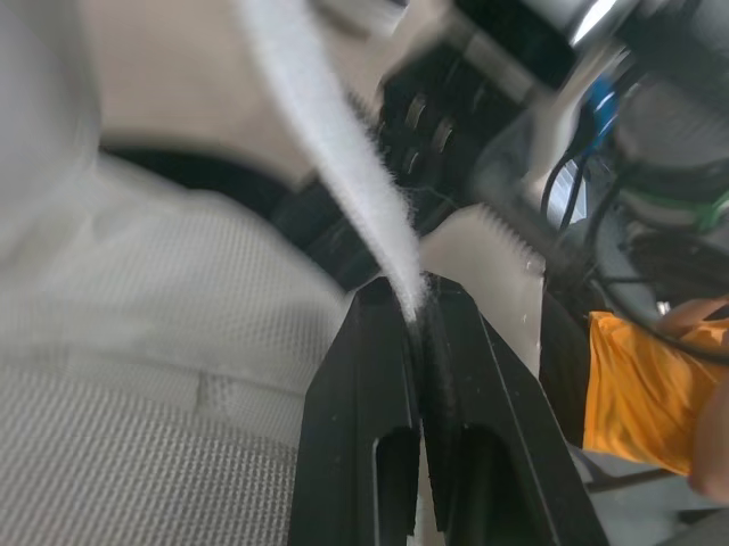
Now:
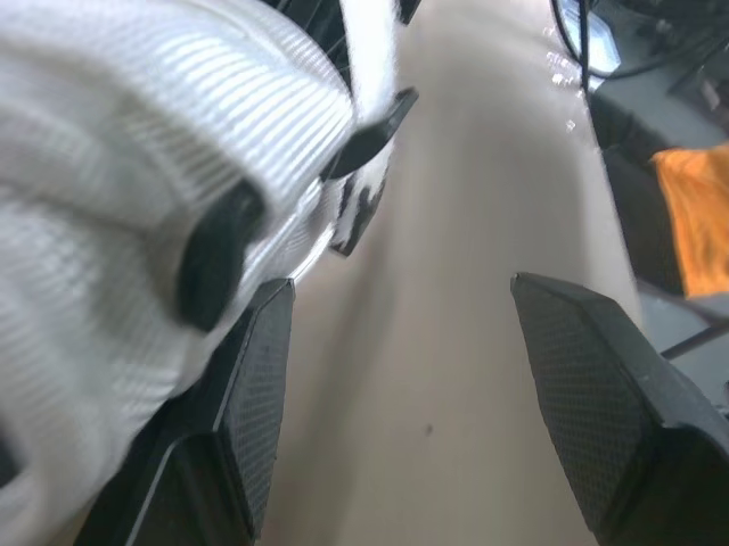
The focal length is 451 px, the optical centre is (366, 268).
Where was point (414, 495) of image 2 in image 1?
out of view
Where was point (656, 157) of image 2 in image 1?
[592, 315]
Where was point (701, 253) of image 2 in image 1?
[604, 415]
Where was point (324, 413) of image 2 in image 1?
out of view
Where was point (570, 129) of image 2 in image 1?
[521, 321]
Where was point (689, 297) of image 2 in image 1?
[584, 450]
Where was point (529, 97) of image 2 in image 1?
[496, 283]
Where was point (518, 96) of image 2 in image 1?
[488, 280]
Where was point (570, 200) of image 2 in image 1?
hidden
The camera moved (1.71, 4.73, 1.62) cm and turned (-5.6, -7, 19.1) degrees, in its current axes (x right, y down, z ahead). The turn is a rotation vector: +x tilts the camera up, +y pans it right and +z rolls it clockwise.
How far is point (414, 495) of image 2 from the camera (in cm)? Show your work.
Match in image 1: out of view, so can't triangulate
Depth ≈ 10.6 cm
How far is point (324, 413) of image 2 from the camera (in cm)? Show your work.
Match in image 1: out of view, so can't triangulate
Depth ≈ 10.7 cm
